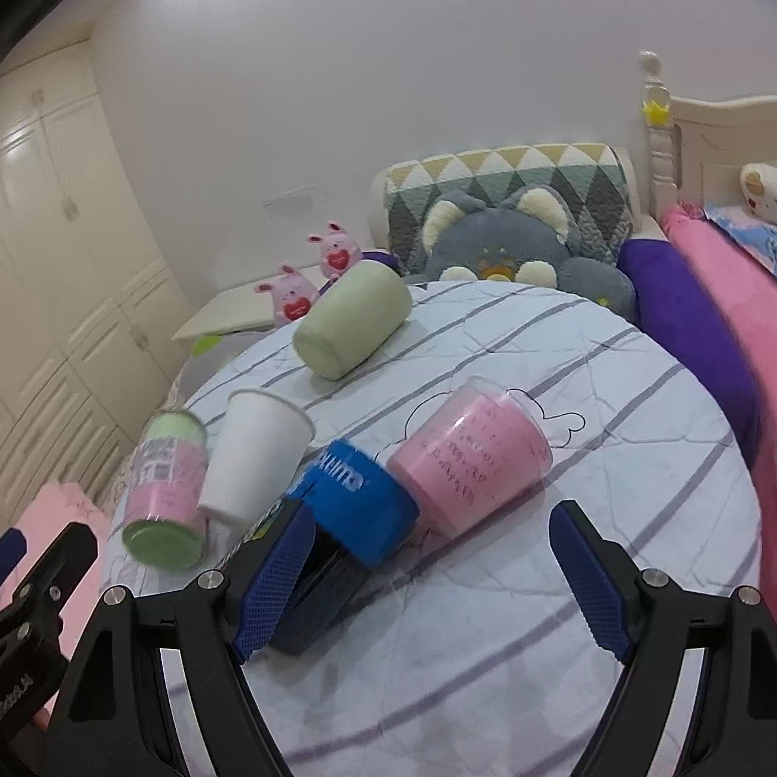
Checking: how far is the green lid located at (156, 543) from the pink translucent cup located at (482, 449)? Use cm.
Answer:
around 22.1 centimeters
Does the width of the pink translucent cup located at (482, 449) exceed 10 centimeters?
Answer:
no
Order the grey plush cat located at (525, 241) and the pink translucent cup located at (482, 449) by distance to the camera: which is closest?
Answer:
the pink translucent cup
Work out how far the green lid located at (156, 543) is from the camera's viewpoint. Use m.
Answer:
around 0.185 meters
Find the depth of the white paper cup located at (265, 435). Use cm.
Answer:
around 21.9 centimeters
